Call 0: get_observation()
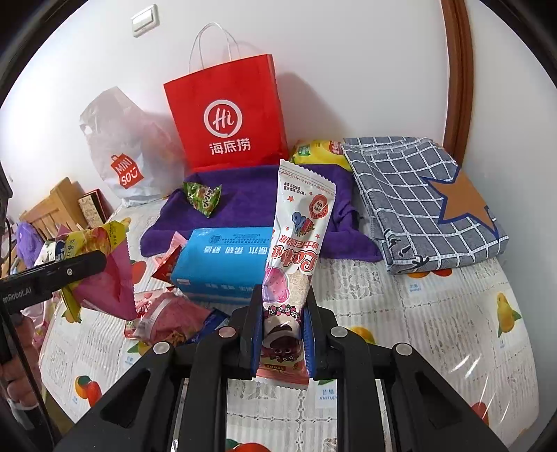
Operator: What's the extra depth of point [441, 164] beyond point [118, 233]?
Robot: 17.7 centimetres farther.
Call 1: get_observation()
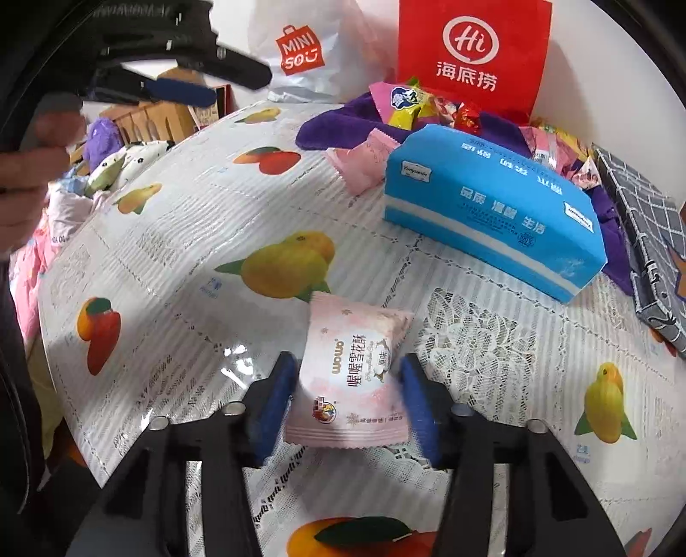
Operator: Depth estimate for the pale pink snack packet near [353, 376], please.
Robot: I'd say 10.0 centimetres.
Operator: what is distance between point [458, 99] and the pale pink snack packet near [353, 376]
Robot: I'd say 42.5 centimetres.
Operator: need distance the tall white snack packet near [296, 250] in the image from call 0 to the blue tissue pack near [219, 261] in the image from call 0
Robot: They're about 15.3 centimetres apart.
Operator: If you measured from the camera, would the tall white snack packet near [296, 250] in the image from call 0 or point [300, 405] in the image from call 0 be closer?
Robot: The tall white snack packet near [296, 250] in the image from call 0, I think.
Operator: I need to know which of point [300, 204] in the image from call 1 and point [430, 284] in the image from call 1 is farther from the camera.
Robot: Point [300, 204] in the image from call 1, I'd say.
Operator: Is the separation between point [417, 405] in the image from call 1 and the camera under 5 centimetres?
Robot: No
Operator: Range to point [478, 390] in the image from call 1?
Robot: Somewhere near 11.6 centimetres.
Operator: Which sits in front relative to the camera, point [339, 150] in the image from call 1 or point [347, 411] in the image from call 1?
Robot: Point [347, 411] in the image from call 1 is in front.
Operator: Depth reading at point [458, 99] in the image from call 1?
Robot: Its depth is about 30.3 centimetres.
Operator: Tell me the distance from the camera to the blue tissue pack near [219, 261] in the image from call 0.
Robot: Looks like 23.2 centimetres.
